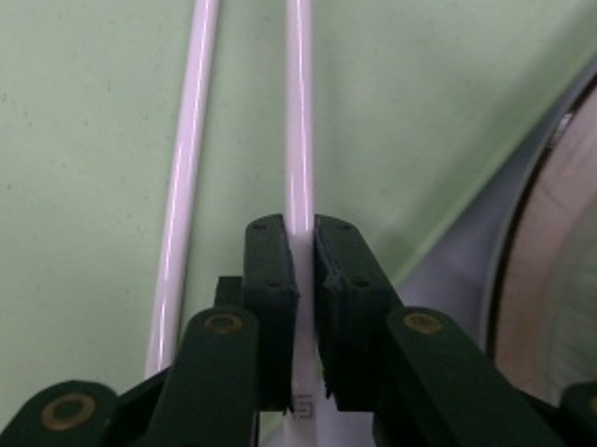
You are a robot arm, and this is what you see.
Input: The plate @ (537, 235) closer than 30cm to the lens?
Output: yep
